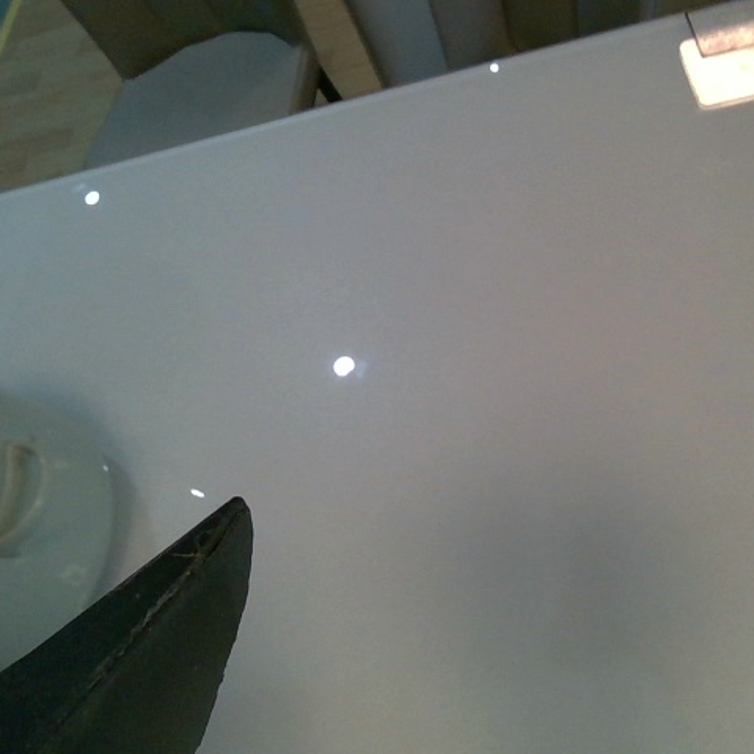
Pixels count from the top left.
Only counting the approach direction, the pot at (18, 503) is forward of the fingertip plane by 24.1 centimeters.
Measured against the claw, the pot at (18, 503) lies left.
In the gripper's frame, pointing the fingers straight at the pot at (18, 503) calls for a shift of 30.2 centimeters to the left and 20.6 centimeters down.
